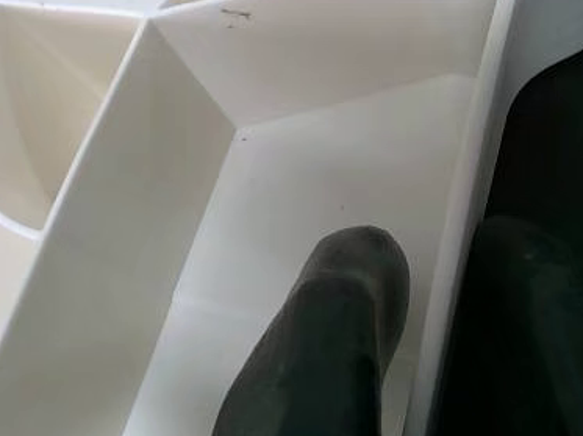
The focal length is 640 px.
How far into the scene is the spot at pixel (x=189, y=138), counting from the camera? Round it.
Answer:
About 0.14 m.
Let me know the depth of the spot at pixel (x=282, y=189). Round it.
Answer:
About 0.14 m.
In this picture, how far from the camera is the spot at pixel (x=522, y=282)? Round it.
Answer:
About 0.07 m.
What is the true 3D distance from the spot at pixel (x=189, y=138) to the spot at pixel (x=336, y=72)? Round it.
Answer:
About 0.03 m.
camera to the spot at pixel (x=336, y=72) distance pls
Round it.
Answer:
About 0.13 m.
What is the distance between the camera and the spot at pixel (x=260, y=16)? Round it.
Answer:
About 0.12 m.
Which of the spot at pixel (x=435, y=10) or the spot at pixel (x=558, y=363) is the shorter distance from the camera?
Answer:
The spot at pixel (x=558, y=363).
